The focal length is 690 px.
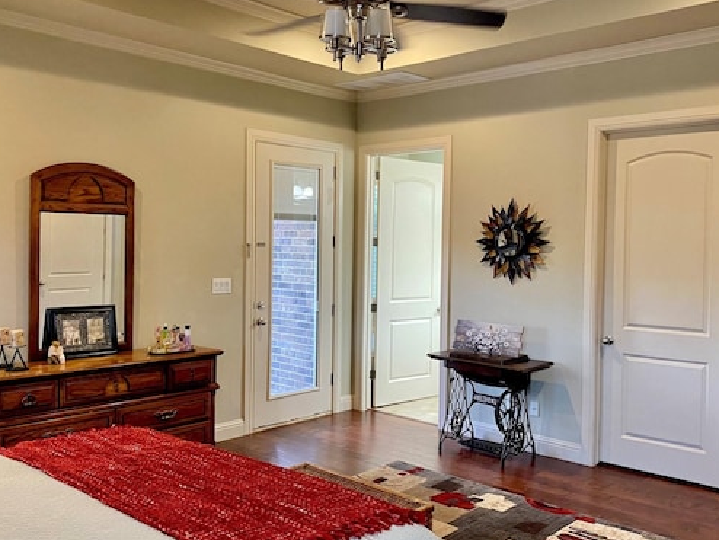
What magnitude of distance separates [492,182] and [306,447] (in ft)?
7.73

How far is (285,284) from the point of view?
5.49 meters

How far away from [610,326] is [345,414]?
2.44 meters

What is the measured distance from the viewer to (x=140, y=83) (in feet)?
15.0

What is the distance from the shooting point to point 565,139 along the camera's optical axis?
4628mm

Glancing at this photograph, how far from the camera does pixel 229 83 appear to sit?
5.05 meters

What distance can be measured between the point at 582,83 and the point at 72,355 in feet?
12.0

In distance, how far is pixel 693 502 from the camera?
3.88m

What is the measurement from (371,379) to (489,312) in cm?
149

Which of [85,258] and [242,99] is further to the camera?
[242,99]

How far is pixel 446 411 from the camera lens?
530 cm

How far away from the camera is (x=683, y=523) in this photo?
3588 millimetres

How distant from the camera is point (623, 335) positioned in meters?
4.47

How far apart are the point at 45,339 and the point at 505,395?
2.92 metres

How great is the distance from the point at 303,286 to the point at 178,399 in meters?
1.62

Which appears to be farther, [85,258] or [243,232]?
[243,232]

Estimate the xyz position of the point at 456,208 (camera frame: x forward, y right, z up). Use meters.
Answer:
(5.29, 0.75, 0.47)

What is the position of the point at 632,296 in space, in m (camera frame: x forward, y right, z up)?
(4.43, 1.79, -0.17)

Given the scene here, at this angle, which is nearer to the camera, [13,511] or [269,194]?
[13,511]

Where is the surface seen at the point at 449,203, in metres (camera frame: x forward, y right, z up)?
(5.32, 0.70, 0.52)

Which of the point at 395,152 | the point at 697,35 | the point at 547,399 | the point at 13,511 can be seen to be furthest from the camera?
the point at 395,152

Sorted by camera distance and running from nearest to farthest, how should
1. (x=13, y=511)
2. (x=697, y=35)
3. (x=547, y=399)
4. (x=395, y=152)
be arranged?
(x=13, y=511) → (x=697, y=35) → (x=547, y=399) → (x=395, y=152)

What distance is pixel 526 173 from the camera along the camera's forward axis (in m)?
4.85
